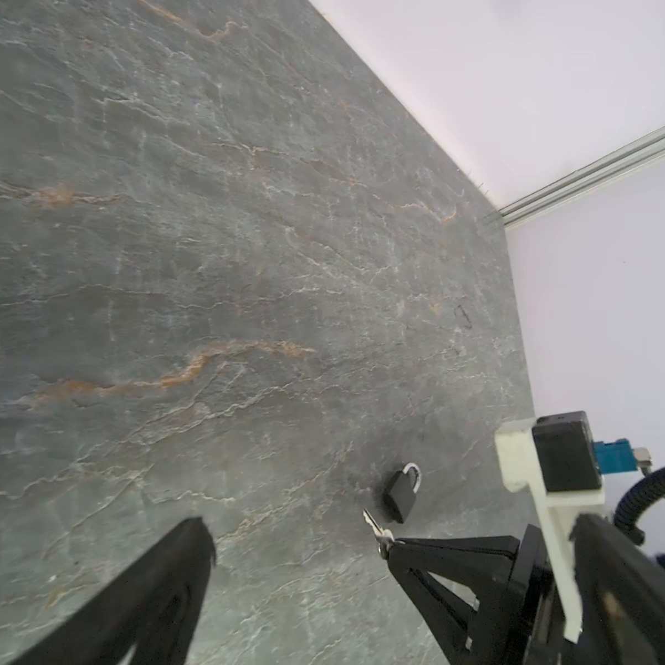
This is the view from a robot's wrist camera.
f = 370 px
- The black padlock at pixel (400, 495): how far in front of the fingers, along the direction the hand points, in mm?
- 177 mm
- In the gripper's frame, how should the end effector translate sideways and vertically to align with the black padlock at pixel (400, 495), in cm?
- 1.9 cm to the right; 18.9 cm down
